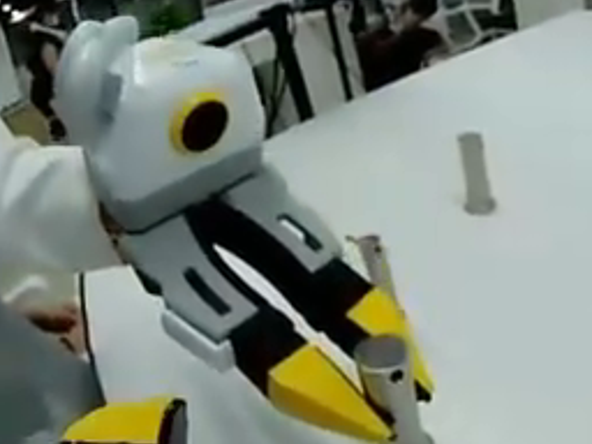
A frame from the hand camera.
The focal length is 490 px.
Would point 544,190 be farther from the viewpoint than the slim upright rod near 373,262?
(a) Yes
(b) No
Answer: (a)
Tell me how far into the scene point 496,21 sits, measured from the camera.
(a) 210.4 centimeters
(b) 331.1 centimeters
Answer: (b)
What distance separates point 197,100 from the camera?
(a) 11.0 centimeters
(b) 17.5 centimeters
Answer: (b)
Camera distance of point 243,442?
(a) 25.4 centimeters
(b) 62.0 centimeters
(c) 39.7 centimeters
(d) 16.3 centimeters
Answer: (a)
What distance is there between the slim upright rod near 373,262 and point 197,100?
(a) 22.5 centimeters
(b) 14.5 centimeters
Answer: (b)
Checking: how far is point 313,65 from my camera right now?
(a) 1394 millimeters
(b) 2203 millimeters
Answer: (b)
